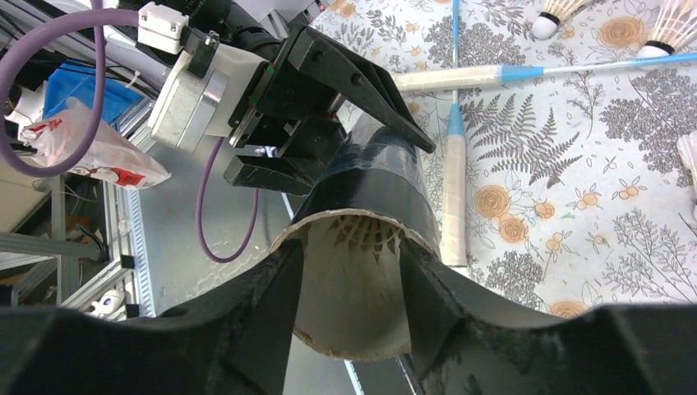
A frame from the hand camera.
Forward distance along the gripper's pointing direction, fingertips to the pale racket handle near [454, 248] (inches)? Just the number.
5.3

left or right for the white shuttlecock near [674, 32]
right

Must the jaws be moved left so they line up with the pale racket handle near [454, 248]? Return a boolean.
false

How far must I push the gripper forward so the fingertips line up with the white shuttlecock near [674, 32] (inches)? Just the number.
10.6

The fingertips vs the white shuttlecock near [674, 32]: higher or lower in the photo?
lower

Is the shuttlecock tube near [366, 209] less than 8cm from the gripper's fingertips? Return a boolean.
true

